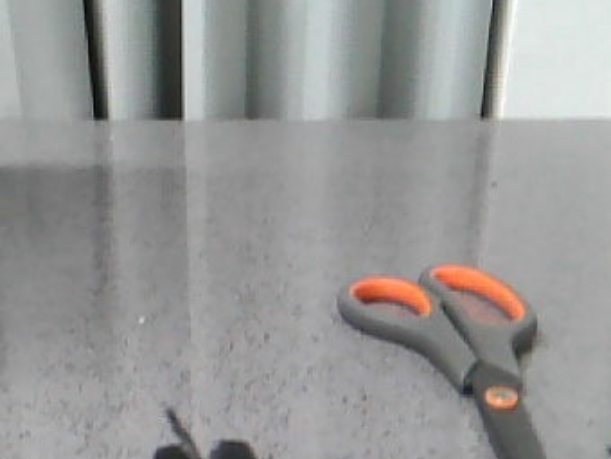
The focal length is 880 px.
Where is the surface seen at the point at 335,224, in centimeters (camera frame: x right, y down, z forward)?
(1.7, -0.3, 51.4)

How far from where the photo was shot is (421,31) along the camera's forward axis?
2.500ft

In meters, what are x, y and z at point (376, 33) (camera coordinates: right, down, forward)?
(0.058, -0.162, 0.757)

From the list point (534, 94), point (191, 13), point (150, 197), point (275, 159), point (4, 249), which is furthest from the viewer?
point (534, 94)

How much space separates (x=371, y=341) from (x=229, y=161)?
0.285 m

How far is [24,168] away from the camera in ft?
1.967

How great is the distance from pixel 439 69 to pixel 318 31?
0.107 metres

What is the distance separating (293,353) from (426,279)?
86mm

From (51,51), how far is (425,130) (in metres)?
0.311

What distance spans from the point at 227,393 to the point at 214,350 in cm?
3.5

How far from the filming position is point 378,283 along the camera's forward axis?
1.338ft

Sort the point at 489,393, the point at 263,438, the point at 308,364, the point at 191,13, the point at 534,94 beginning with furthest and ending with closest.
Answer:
the point at 534,94
the point at 191,13
the point at 308,364
the point at 489,393
the point at 263,438

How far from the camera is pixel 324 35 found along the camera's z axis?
740 millimetres

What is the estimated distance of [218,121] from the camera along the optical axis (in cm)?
75.2

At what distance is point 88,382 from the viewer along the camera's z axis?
329mm

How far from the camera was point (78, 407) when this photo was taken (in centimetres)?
31.0

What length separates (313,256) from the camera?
1.520 ft

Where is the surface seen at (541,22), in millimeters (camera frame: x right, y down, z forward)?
(186, -164, 748)

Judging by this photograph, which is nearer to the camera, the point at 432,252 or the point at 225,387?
the point at 225,387

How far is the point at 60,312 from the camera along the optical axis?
0.385 meters

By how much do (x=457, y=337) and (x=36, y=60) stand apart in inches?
19.44

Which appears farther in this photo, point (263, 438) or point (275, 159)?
point (275, 159)

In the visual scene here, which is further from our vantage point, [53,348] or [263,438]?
[53,348]
